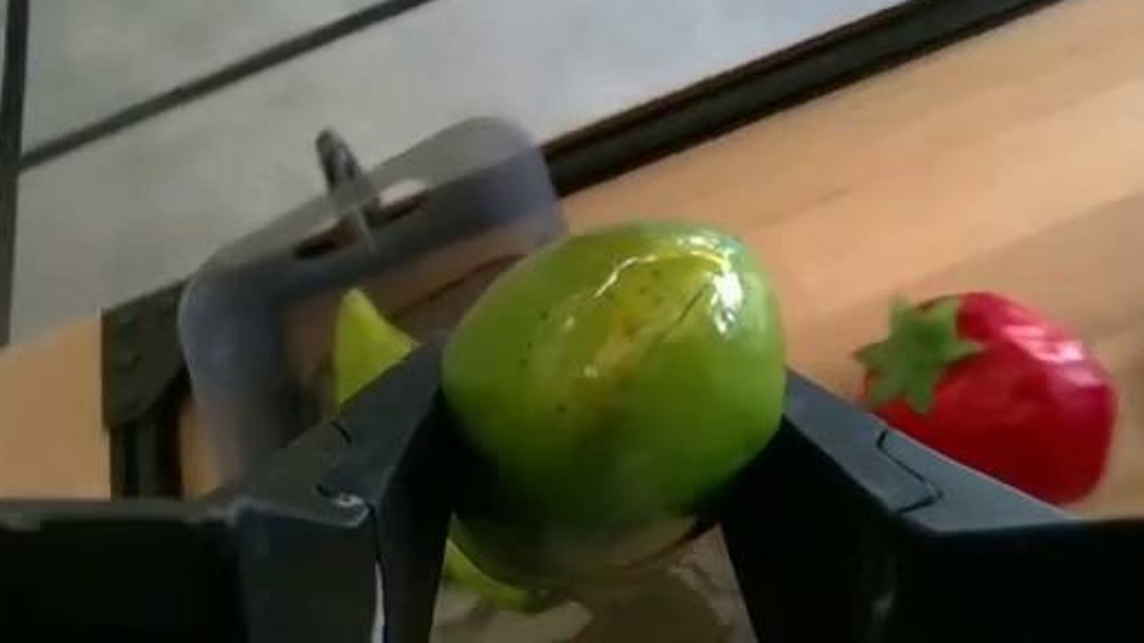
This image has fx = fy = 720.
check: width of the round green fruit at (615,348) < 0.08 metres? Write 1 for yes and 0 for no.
1

